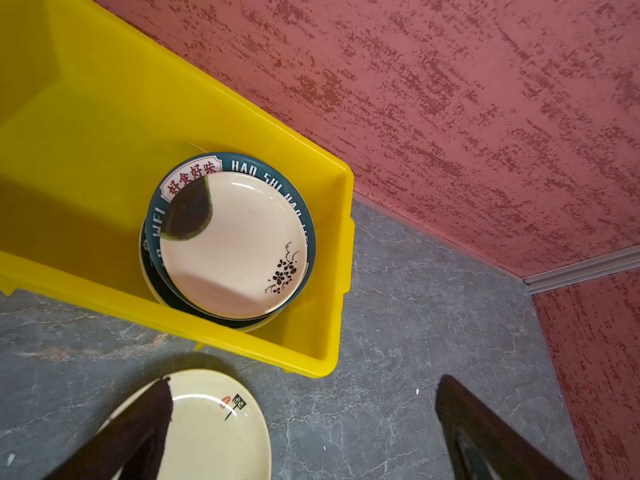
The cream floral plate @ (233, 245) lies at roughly 292 mm from the camera.
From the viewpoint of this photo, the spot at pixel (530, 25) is 299 mm away.
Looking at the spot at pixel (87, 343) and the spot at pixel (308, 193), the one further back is the spot at pixel (308, 193).
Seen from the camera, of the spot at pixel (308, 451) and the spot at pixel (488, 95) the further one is the spot at pixel (488, 95).
